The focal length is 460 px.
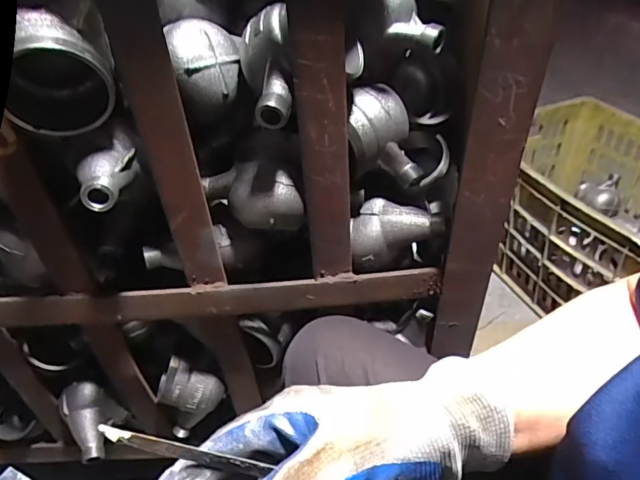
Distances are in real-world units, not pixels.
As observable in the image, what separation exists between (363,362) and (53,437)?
533 mm

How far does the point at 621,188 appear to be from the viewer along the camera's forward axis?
111.3 cm

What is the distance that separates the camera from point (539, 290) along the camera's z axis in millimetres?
1011

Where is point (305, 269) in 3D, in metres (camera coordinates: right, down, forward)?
(-0.016, 0.033, 0.523)

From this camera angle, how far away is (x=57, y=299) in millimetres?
477

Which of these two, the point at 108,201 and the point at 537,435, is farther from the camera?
the point at 108,201

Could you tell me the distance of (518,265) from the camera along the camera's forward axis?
3.462 feet

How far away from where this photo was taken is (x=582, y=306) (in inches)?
12.81

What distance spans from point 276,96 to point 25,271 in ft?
1.069

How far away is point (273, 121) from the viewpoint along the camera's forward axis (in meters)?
0.349

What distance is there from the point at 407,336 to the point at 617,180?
0.874 m

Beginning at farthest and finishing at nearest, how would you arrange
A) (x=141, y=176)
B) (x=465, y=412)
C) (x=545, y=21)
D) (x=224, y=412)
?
(x=224, y=412)
(x=141, y=176)
(x=545, y=21)
(x=465, y=412)

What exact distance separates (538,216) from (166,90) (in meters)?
0.834

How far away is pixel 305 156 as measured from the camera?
388 mm

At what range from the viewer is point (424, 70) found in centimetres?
48.1

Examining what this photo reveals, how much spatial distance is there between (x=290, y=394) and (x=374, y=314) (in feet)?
1.069

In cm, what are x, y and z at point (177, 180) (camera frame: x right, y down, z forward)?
(-12.3, -5.1, 39.7)

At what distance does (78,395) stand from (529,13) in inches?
25.26

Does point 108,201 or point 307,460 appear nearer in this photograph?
point 307,460

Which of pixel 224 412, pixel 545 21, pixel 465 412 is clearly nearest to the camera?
pixel 465 412

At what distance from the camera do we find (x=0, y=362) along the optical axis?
1.836ft

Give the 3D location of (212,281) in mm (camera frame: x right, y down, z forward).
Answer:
(-110, 43, 473)

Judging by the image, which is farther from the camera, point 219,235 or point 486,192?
point 219,235
